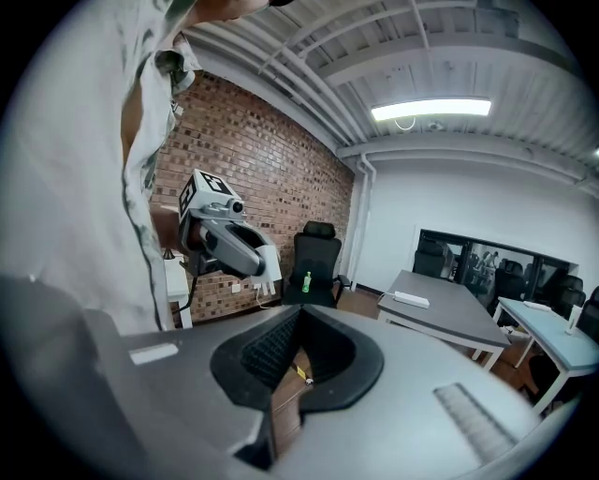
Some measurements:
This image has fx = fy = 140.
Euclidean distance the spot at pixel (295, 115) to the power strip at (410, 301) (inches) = 80.4
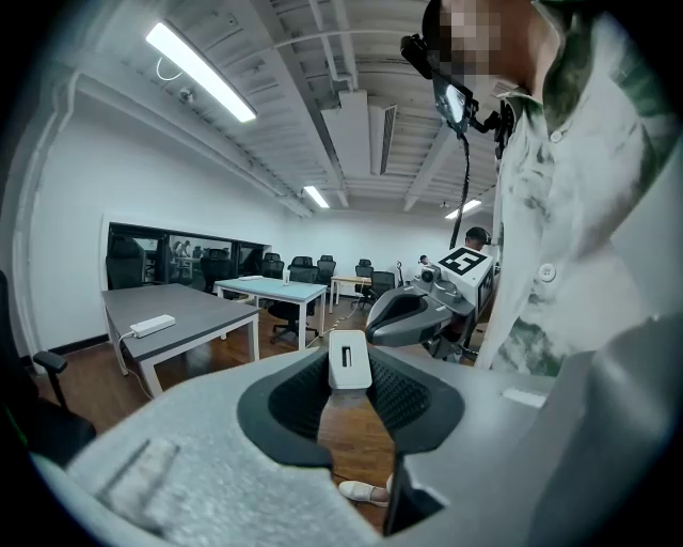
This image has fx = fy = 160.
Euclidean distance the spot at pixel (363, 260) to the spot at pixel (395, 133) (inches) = 107.1
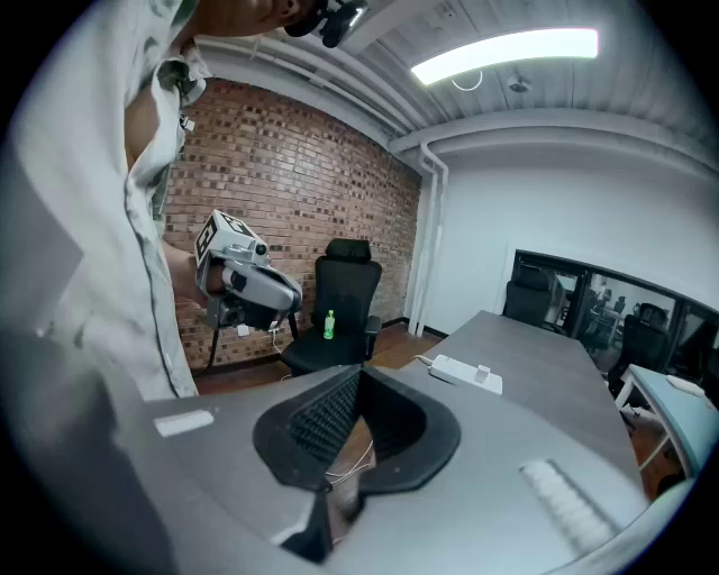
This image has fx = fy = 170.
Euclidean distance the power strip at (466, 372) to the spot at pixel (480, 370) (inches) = 2.0
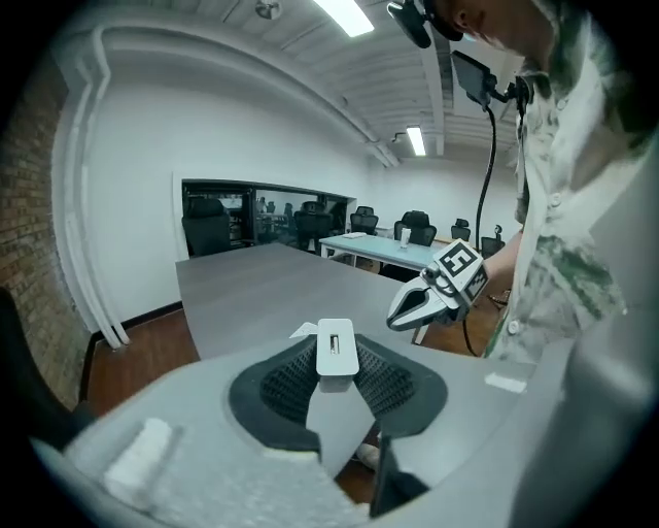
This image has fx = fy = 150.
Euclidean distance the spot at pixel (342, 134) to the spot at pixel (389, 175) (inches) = 63.8
